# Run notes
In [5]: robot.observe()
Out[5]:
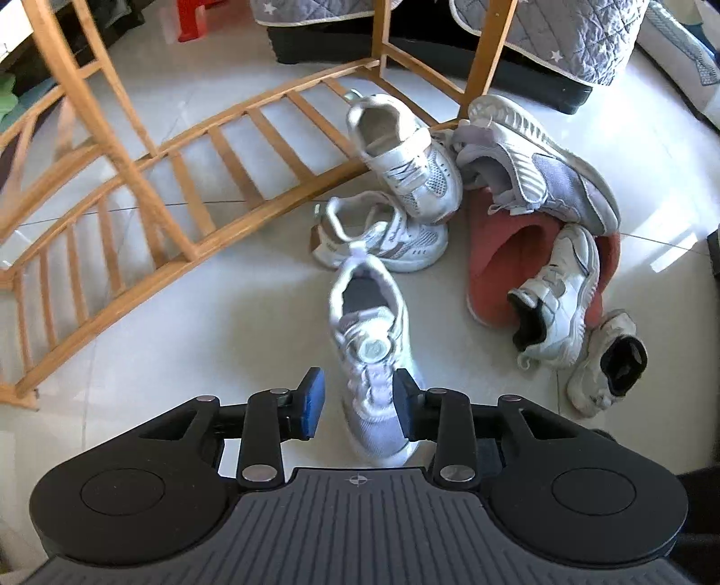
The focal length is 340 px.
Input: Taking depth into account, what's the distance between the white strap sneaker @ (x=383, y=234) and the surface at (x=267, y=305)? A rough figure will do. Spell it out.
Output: one hundred forty-six millimetres
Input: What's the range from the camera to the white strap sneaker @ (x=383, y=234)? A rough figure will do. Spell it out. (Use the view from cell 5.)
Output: three hundred twenty-four millimetres
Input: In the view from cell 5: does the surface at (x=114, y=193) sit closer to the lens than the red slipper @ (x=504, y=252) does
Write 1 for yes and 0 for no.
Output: 0
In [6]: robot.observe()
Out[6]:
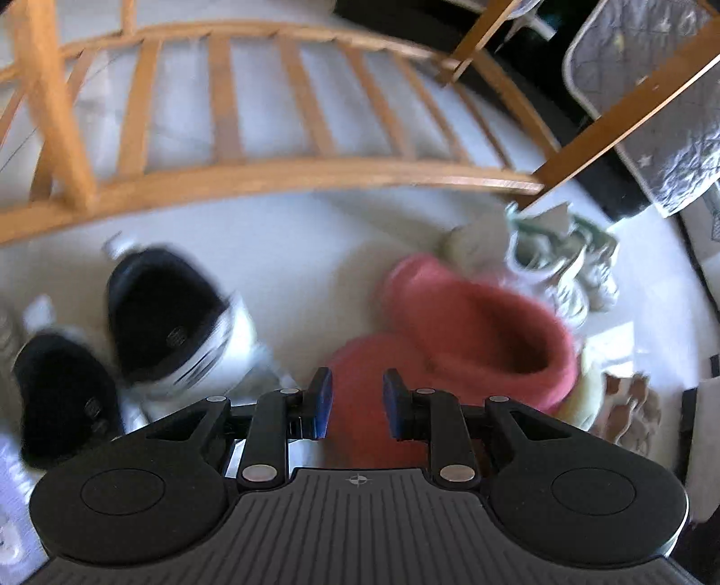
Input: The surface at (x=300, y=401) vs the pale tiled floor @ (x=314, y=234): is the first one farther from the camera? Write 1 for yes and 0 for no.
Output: 0
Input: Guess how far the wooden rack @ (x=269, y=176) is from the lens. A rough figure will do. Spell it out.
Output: one hundred ninety-four millimetres
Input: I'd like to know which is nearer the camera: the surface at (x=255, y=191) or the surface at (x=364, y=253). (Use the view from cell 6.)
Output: the surface at (x=255, y=191)
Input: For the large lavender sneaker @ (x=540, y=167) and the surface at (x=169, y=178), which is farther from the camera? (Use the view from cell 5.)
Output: the surface at (x=169, y=178)
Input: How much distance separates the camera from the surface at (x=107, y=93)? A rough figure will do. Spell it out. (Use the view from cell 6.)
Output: two hundred seven millimetres
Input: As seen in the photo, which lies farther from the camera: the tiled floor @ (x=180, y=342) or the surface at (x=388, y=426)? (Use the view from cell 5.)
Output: the tiled floor @ (x=180, y=342)
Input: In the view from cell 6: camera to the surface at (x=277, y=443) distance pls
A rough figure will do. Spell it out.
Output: sixty-nine millimetres
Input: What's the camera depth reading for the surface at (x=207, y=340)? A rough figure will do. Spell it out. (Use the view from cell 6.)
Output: one hundred twenty-three millimetres
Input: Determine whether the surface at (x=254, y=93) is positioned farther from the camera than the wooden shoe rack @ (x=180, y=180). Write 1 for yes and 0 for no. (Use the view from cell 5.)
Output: 1
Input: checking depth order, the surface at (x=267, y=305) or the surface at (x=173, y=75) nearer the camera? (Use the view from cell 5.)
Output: the surface at (x=267, y=305)
